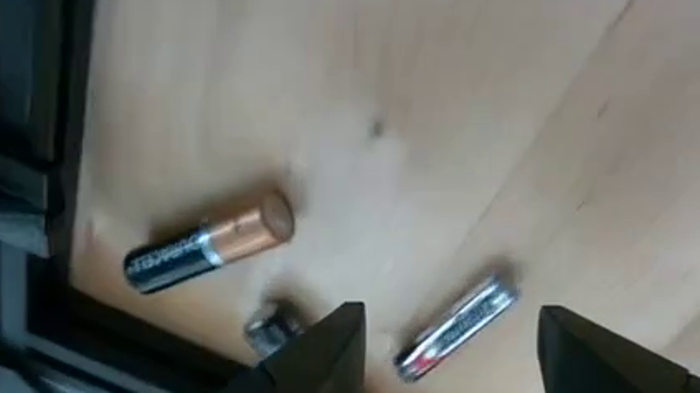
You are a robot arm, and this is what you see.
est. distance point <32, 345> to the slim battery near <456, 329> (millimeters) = 122
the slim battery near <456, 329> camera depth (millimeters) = 143
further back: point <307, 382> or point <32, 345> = point <32, 345>
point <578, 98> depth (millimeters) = 110
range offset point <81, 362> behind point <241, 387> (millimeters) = 87
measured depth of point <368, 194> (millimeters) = 133
